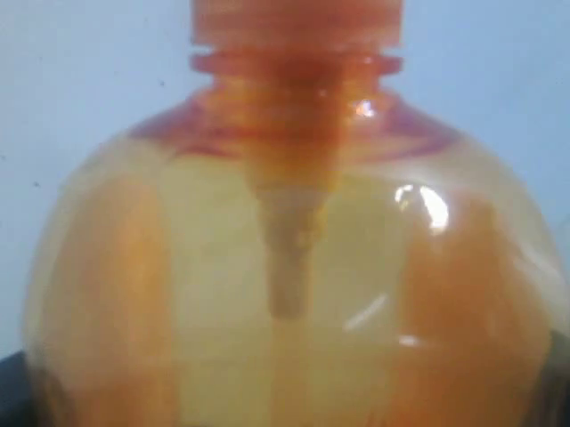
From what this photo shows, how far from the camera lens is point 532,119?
36.8 centimetres

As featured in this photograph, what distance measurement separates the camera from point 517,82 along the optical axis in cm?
35.8
